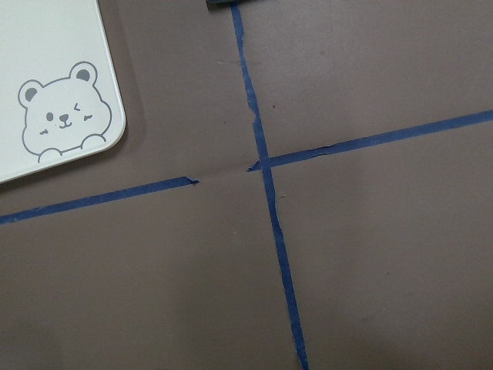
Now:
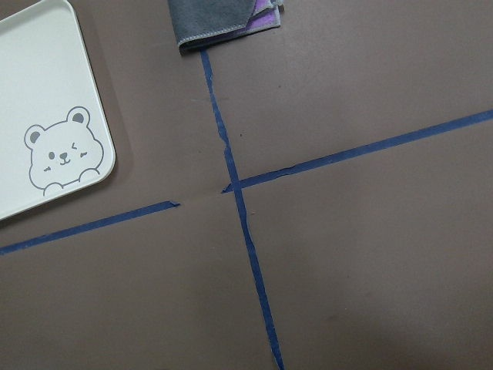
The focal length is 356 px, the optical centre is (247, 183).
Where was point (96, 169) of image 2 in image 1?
[102, 135]
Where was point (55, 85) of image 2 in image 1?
[58, 35]
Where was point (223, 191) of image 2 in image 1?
[249, 169]
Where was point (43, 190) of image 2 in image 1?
[38, 156]
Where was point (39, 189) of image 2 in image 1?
[33, 154]
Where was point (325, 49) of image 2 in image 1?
[377, 14]
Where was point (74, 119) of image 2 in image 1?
[78, 76]
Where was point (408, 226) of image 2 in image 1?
[460, 220]
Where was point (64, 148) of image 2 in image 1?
[65, 109]
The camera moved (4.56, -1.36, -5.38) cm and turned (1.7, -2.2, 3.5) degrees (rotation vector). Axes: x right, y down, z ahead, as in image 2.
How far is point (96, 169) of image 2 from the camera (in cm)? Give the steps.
Match in image 1: (102, 135)
Lens distortion: small
Without the rotation = (102, 135) rotated by (-1.7, 2.2, -3.5) degrees = (116, 155)
Shift in x = 116 − 96 = 20 px
Pixels from centre = 116 − 247 = -131 px
Depth = (focal length × move right − pixels from centre × move ahead) / shift = (356 × 4.56 − (-131) × (-5.38)) / 20 = (1623.36 − 704.78) / 20 = 918.58 / 20 = 45.9 cm
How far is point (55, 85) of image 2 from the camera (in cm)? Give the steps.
Match in image 1: (58, 35)
Lens distortion: small
Without the rotation = (58, 35) rotated by (-1.7, 2.2, -3.5) degrees = (69, 61)
Shift in y = 61 − 85 = -24 px
Pixels from centre = 61 − 183 = -122 px
Depth = (focal length × move down − pixels from centre × move ahead) / shift = (356 × (-1.36) − (-122) × (-5.38)) / (-24) = (-484.16 − 656.36) / (-24) = -1140.52 / (-24) = 47.5 cm
